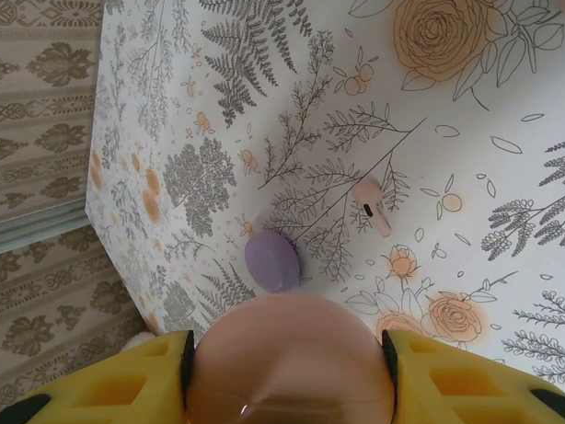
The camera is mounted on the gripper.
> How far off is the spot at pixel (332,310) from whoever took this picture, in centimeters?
~8.9 centimeters.
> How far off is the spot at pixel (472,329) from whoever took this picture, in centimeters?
~18.4 centimeters.
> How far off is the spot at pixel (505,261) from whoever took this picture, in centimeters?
~16.1 centimeters.
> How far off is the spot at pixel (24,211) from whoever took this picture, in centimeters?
~64.3 centimeters.
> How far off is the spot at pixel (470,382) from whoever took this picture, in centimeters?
~7.1 centimeters.
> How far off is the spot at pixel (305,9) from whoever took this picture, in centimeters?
~19.2 centimeters.
